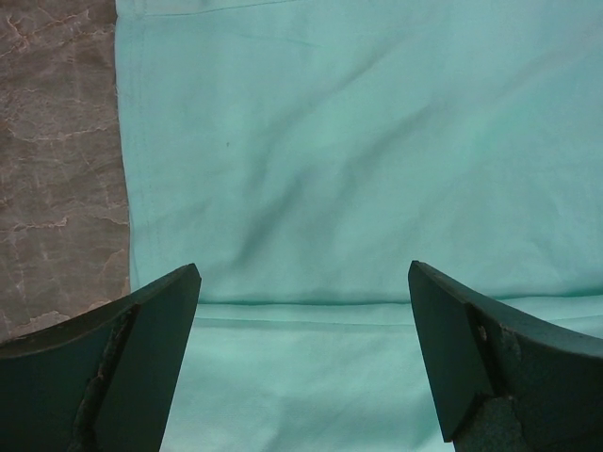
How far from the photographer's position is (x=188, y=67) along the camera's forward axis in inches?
9.32

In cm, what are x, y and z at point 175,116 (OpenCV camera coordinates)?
(-8.5, -7.2, 23.8)

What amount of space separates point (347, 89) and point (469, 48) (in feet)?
0.279

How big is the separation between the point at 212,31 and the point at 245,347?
0.684ft

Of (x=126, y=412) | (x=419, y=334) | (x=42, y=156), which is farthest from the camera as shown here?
(x=42, y=156)

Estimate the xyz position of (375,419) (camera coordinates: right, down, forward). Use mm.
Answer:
(47, 133, 253)

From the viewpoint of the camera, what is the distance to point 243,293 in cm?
24.6

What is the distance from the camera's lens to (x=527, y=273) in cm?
25.1

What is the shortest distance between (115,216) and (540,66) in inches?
11.64

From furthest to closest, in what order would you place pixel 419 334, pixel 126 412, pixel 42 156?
1. pixel 42 156
2. pixel 419 334
3. pixel 126 412

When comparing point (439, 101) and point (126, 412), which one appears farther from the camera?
point (439, 101)

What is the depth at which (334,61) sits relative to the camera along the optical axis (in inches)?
9.42

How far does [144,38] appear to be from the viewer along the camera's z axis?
23.5 centimetres

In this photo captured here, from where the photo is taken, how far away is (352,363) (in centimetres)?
25.1

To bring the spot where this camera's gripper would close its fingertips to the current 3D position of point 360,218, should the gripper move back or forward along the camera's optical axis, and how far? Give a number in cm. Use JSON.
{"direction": "forward", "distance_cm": 9.6}

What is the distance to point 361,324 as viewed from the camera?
9.83 inches

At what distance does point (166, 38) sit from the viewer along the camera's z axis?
235 millimetres

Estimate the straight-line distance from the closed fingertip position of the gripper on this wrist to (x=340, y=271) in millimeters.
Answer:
102

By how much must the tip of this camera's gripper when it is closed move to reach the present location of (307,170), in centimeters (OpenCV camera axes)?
(0.2, -5.6, 9.3)

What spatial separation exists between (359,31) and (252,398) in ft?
0.835

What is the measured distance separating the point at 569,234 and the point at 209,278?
246 millimetres

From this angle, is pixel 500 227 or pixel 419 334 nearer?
pixel 419 334

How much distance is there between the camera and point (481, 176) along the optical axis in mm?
245

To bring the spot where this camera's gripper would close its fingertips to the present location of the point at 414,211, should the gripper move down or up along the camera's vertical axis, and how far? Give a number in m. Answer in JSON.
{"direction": "up", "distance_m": 0.029}

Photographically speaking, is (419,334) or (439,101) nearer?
(419,334)

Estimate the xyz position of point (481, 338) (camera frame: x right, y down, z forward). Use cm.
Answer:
(4.2, 2.7, 8.8)

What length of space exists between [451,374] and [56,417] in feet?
0.318
